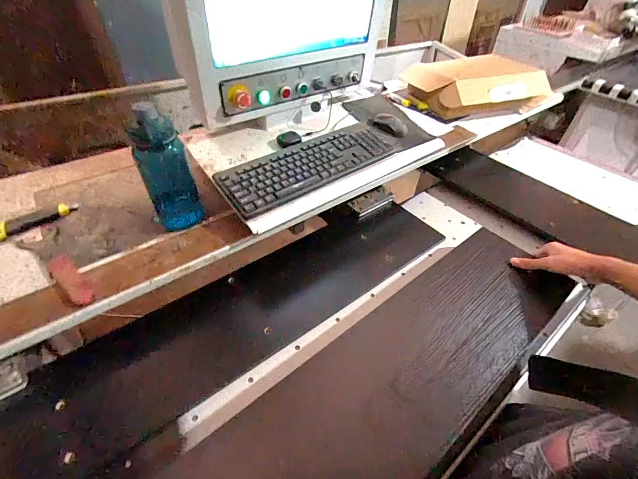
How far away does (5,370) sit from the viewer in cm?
51.3

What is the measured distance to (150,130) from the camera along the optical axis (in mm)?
511

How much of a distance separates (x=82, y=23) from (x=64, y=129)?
69.4 centimetres

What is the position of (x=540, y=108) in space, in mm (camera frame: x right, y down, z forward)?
(801, -474, 1142)

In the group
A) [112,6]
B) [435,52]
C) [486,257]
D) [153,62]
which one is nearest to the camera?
[486,257]

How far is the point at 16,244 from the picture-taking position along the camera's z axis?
0.584 metres

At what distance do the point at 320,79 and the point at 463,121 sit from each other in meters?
0.534

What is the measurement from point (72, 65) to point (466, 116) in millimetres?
1749

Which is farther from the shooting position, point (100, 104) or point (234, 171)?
point (100, 104)

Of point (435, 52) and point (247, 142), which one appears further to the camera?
point (435, 52)

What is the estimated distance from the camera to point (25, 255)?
56.8 centimetres

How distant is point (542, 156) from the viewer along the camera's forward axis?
3.801ft

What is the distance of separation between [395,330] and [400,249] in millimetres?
270

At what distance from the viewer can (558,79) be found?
6.926ft

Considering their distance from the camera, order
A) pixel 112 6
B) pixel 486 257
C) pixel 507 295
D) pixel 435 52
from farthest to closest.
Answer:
pixel 435 52 → pixel 112 6 → pixel 486 257 → pixel 507 295

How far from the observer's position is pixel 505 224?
2.781ft

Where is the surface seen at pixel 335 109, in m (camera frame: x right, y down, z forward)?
(0.047, -0.374, 0.911)

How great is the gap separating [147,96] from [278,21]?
54.8cm

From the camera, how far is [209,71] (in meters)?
0.611

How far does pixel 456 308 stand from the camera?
0.585 meters

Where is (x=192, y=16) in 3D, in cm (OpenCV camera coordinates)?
(-21.7, -38.2, 53.9)

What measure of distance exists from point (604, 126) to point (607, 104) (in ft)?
0.475

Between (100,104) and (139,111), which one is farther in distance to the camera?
(100,104)
